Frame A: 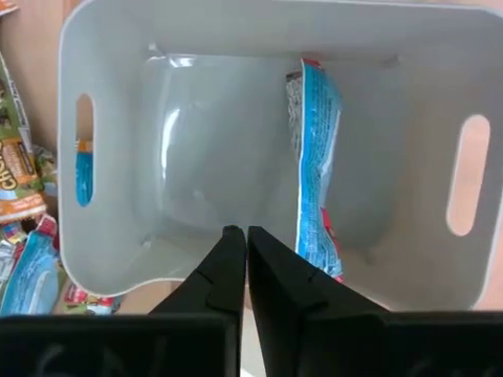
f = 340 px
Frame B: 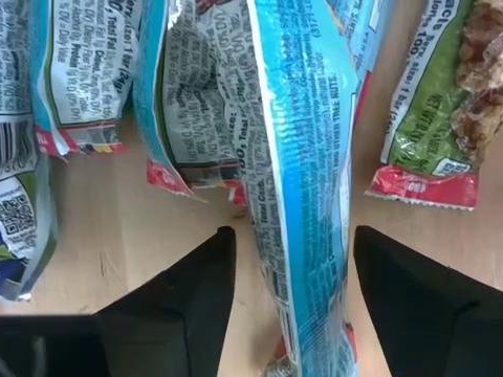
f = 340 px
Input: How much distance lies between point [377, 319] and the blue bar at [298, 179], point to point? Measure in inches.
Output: Approx. 2.0 inches
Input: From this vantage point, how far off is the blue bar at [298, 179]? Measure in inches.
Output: Approx. 2.5 inches
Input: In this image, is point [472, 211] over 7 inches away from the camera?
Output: No
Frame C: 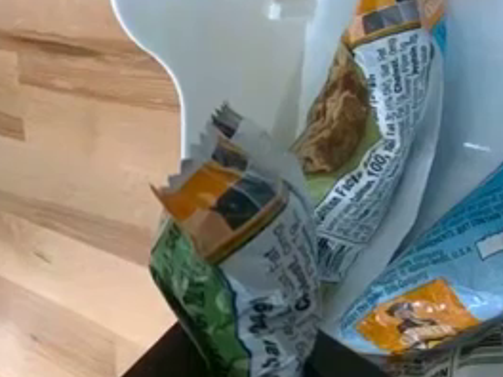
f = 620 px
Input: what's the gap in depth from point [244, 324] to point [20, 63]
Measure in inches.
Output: Approx. 8.0 inches
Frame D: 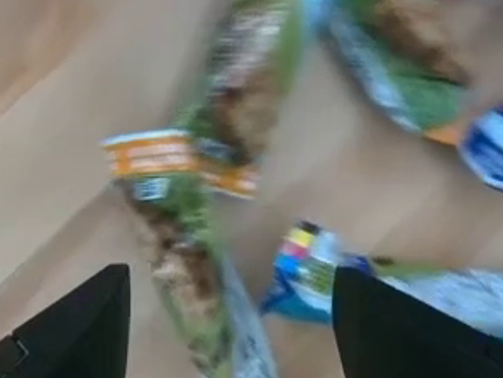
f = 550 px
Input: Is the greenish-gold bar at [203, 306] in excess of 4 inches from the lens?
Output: Yes
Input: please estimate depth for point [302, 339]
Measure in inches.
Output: Approx. 8.8 inches
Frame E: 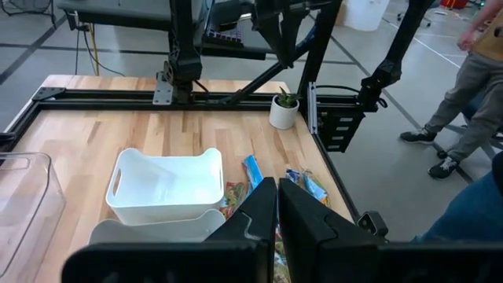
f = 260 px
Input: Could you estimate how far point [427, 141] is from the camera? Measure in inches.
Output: Approx. 85.4 inches
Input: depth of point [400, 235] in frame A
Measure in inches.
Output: Approx. 8.3 inches
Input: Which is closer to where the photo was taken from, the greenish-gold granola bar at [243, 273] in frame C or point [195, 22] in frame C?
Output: The greenish-gold granola bar at [243, 273] in frame C
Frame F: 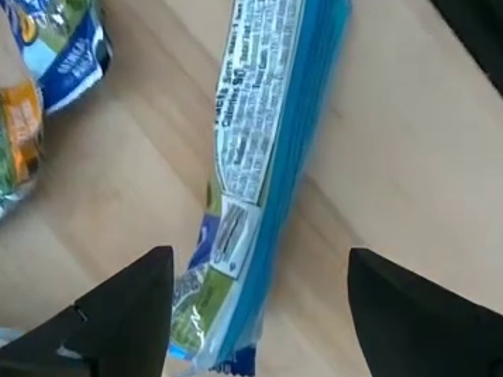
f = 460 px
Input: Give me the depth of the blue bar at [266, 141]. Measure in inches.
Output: Approx. 4.8 inches
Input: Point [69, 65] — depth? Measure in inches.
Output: Approx. 5.0 inches
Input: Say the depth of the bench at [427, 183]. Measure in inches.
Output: Approx. 5.9 inches
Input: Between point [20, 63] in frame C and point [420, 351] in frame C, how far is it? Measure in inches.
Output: Approx. 8.5 inches
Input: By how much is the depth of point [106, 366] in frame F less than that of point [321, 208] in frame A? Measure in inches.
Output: 4.9 inches
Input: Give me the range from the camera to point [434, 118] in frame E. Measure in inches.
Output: Approx. 79.7 inches
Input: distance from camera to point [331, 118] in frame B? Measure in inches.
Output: Approx. 2.6 inches
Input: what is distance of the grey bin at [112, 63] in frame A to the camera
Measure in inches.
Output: Approx. 6.9 inches
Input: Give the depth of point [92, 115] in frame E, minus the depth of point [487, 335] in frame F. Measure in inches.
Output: 23.6 inches
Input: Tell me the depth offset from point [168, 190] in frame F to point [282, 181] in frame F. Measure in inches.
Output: Approx. -0.9 inches
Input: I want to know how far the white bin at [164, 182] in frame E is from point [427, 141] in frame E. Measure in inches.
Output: Approx. 92.6 inches
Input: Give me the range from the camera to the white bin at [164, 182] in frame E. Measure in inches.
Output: Approx. 21.0 inches
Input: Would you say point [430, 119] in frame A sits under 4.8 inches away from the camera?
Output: No
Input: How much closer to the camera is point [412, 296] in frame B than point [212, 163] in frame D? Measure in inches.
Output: 4.6 inches
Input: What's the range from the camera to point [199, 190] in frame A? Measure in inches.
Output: Approx. 9.0 inches
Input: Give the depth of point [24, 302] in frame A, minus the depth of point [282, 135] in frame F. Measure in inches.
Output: 4.3 inches
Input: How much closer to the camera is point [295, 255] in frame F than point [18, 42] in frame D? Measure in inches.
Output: 1.2 inches
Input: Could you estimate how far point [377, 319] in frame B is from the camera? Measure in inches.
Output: Approx. 3.5 inches
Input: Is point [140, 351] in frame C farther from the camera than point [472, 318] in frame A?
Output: Yes
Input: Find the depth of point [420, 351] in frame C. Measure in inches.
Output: Approx. 6.8 inches
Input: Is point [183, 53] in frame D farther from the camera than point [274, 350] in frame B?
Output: Yes
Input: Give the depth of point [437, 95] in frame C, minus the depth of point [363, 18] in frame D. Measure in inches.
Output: -1.3 inches
